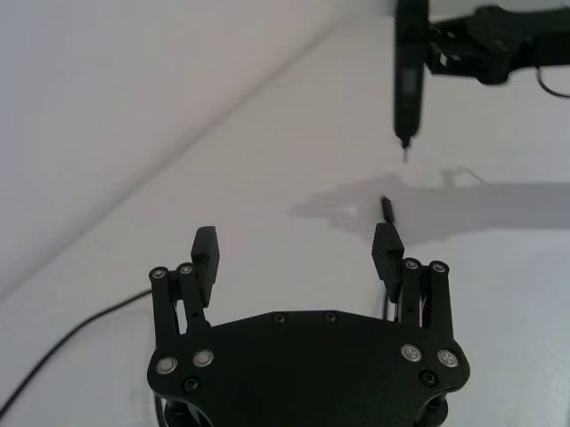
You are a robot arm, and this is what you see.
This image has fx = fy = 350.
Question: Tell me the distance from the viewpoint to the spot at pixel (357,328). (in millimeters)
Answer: 118

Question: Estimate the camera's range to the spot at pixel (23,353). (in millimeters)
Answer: 369

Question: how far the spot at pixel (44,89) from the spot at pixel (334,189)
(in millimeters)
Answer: 381

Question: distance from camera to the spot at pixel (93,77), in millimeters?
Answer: 475

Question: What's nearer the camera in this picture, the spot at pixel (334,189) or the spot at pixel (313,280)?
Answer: spot at pixel (313,280)

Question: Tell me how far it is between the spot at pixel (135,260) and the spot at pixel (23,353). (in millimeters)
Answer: 146

